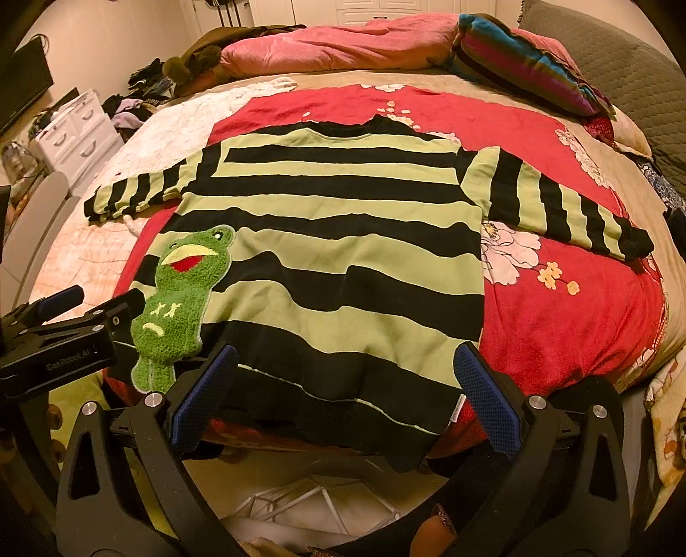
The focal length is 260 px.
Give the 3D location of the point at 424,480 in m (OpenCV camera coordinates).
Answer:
(0.204, 0.522, 0.486)

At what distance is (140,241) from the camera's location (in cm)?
31.5

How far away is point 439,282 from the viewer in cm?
23.8

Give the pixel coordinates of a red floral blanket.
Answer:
[579,308]

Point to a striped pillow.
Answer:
(523,64)

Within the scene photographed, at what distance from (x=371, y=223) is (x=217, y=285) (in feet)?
0.595

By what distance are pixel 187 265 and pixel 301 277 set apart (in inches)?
5.49

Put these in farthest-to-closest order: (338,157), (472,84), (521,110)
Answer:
(472,84)
(521,110)
(338,157)

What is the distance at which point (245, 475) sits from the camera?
0.519 meters

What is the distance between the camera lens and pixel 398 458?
17.9cm

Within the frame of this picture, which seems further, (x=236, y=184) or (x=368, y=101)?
(x=368, y=101)

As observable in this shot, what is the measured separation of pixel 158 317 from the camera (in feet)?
0.743

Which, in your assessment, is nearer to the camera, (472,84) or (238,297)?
(238,297)

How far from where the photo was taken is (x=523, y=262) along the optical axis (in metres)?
0.243

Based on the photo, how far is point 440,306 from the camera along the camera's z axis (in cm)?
22.4

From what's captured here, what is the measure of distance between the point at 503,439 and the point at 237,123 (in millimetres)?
614

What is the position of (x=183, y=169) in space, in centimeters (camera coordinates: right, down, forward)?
(-29.4, -19.2, 39.6)

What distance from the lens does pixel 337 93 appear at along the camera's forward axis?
0.519m

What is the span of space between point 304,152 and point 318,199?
0.126m
